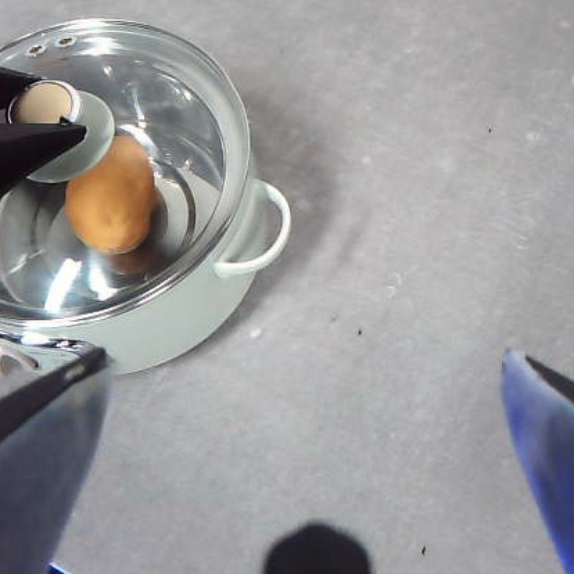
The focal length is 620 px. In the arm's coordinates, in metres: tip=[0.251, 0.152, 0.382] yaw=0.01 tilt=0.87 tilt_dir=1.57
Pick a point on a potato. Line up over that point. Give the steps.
Potato: at (110, 196)
Where the gripper would land: (294, 521)
Gap right in the image: about -0.137 m
Gap up in the image: about 0.202 m
Image right, in the arm's axes = (cos(yaw), sin(yaw)) = (cos(0.01), sin(0.01)) = (1.000, 0.010)
Image up, in the arm's axes = (-sin(yaw), cos(yaw)) = (-0.010, 1.000)
Move = gap right * image right + gap up * image up = -0.137 * (1.000, 0.010) + 0.202 * (-0.010, 1.000) = (-0.139, 0.201) m
Goal = tip + move = (0.251, 0.152) + (-0.139, 0.201) = (0.112, 0.353) m
Length of the move = sqrt((-0.139)^2 + 0.201^2) = 0.244 m
Lined up before the move (within 0.02 m)? 0.244 >= 0.02, so no
